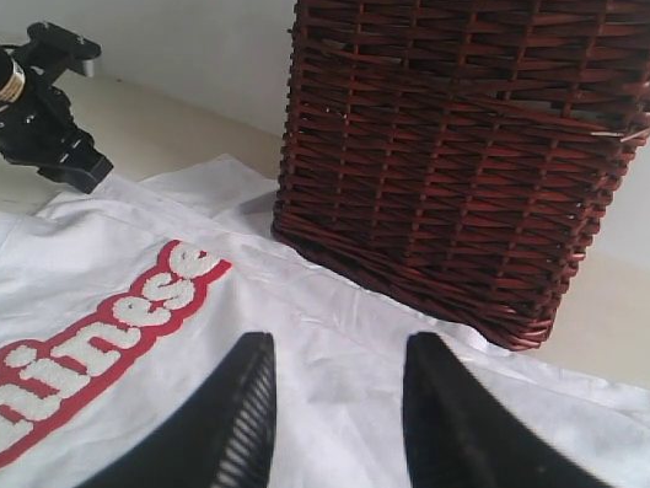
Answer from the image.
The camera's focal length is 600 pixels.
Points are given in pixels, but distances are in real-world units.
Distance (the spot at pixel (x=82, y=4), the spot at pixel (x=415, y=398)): 956 millimeters
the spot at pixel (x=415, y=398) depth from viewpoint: 105 millimeters
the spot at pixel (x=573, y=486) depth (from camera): 70 millimeters
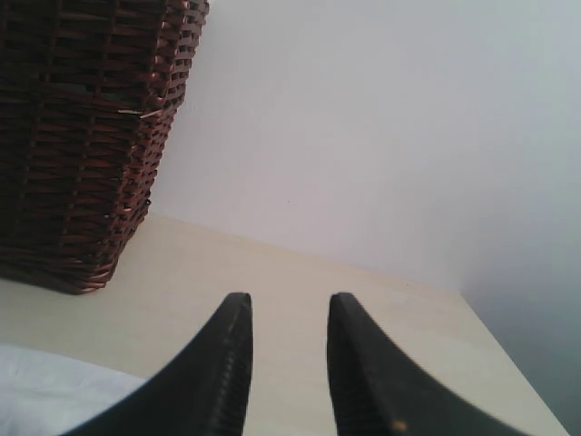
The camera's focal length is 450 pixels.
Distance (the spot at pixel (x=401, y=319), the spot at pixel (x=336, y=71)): 355 millimeters
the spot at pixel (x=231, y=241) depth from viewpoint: 680 millimeters
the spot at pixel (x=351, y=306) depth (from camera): 108 millimeters
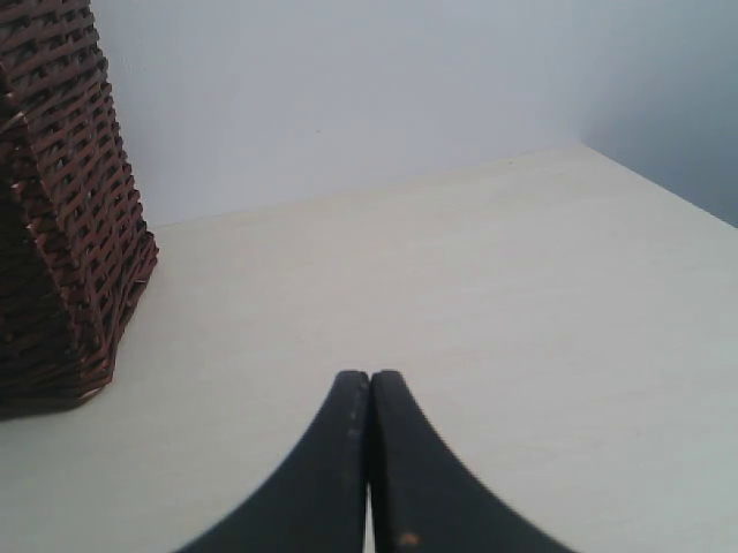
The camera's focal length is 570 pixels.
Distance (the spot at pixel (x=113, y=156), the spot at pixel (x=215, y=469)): 269 millimeters
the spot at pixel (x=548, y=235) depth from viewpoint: 514 millimeters
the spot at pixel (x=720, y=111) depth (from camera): 677 millimeters
